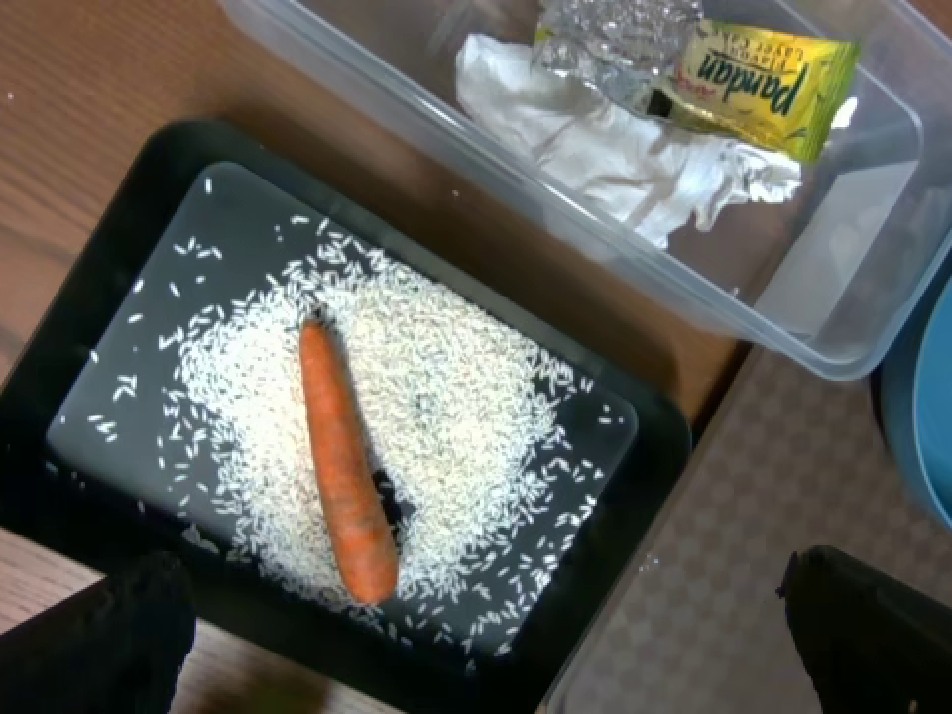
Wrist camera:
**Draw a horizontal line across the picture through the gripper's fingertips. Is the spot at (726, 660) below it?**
yes

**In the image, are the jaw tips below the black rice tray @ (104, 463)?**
yes

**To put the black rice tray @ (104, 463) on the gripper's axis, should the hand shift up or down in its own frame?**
down

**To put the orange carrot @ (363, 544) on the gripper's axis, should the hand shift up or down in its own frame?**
down

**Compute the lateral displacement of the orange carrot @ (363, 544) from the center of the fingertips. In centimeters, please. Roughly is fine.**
5 cm to the left

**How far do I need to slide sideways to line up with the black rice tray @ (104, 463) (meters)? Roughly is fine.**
0.18 m to the left

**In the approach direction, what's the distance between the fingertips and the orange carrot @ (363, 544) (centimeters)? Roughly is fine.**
15 cm

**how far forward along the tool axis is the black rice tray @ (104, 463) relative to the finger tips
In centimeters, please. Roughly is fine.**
17 cm

